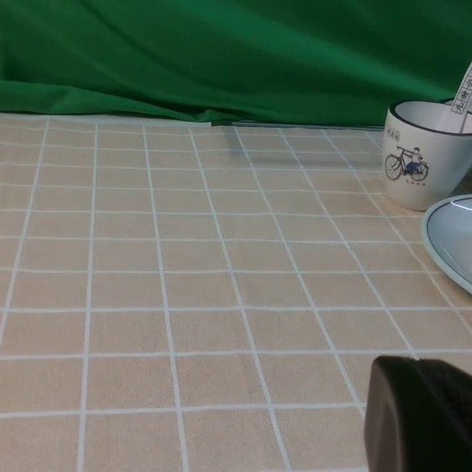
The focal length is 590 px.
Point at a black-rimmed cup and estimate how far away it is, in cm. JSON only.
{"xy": [430, 155], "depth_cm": 45.3}
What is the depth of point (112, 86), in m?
0.61
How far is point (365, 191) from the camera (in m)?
0.52
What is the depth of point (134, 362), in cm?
31.9
